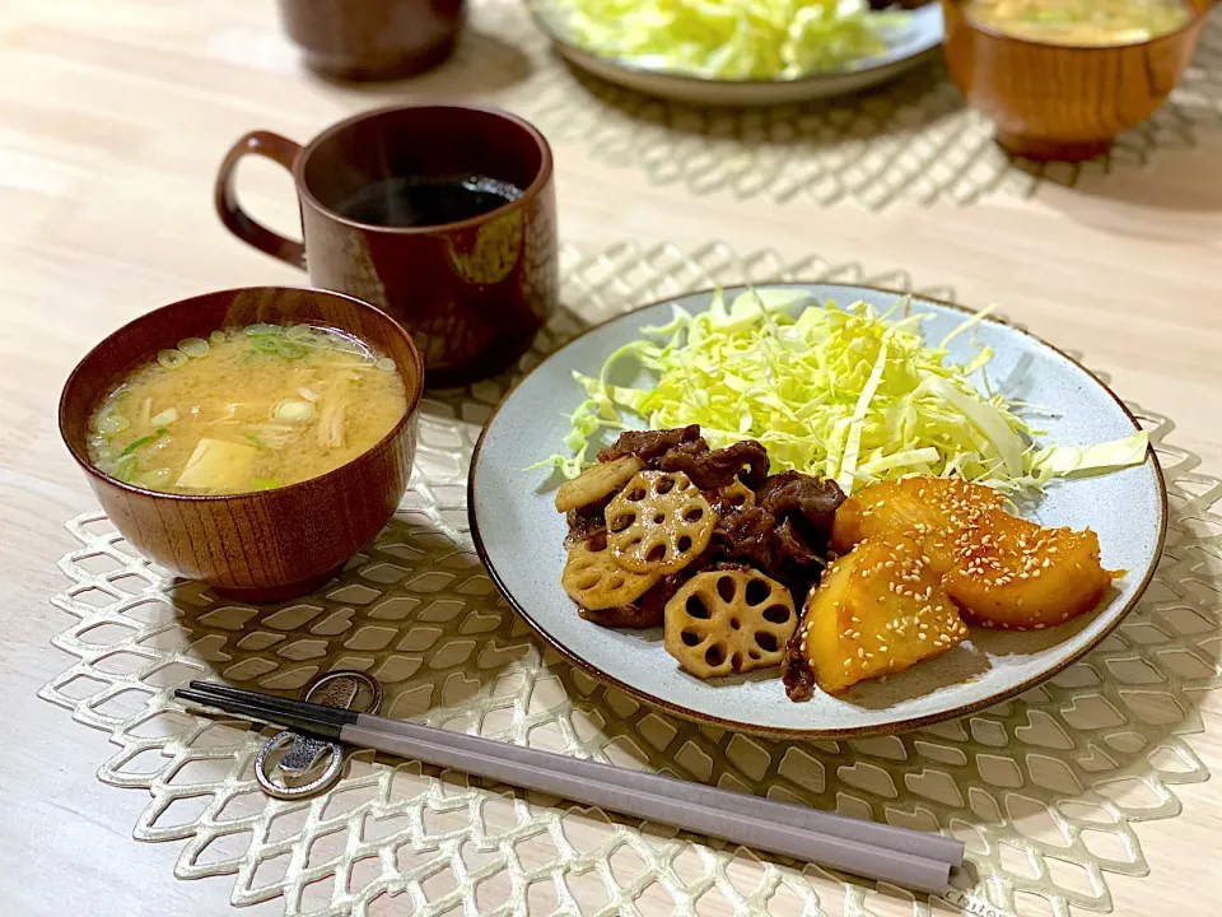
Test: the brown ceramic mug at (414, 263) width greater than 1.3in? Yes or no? yes
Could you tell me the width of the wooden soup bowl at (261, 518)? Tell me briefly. Maybe 4.2in.
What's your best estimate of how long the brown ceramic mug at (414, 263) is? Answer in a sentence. It's about 5.1in long.
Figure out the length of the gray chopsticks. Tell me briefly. 8.7in, roughly.
